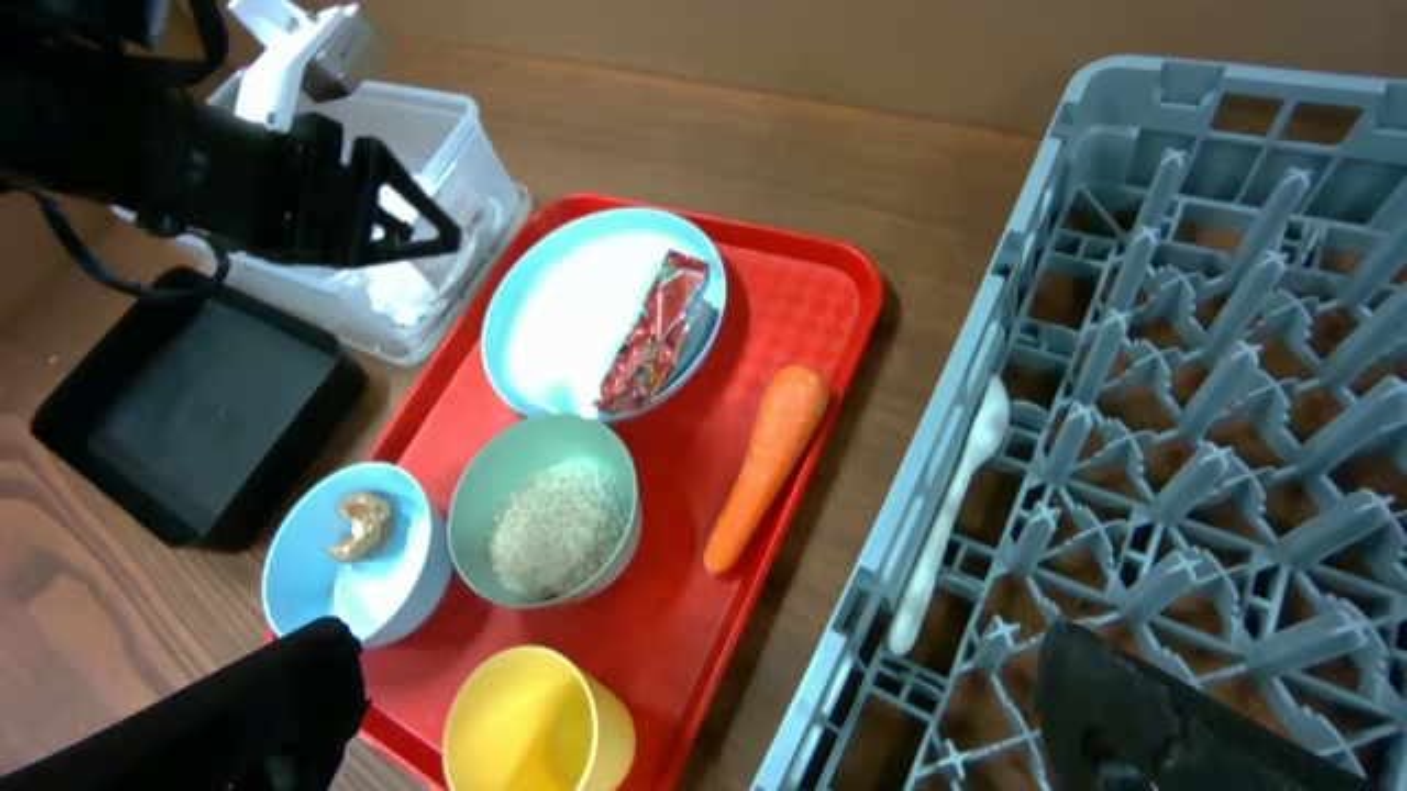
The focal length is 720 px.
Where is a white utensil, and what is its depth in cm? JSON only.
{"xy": [994, 414], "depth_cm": 37.5}
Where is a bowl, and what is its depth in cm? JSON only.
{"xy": [379, 592], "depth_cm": 45.7}
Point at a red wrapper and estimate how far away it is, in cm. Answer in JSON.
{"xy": [647, 359], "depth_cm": 47.2}
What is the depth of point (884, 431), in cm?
42.9
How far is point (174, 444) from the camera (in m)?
0.58
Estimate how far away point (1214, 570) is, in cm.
32.5
